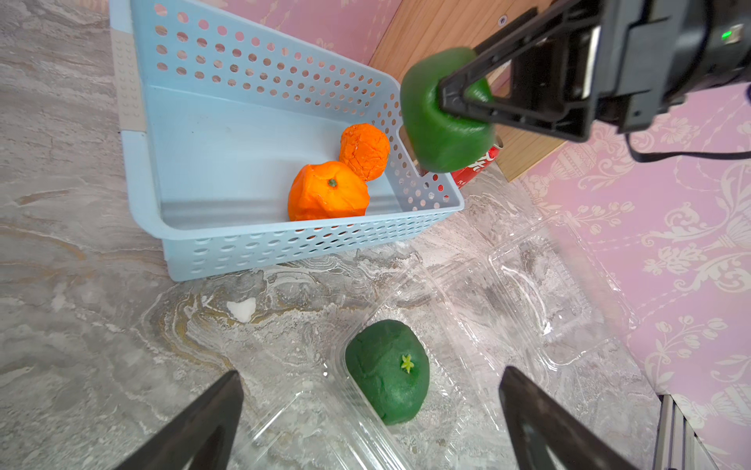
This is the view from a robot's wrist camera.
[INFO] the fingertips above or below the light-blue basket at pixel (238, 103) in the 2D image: below
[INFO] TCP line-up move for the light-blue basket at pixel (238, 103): 15 cm left; 7 cm up
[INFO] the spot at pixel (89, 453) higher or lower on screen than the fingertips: lower
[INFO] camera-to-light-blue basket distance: 30 cm
